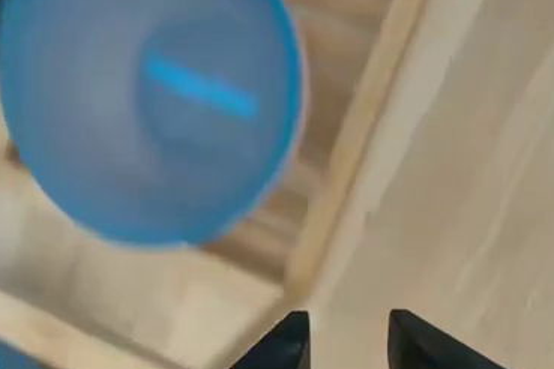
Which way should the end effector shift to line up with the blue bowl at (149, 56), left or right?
left
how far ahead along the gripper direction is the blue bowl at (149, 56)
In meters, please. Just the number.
0.227
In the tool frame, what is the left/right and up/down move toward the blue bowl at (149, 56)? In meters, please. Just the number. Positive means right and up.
(-0.112, 0.064)
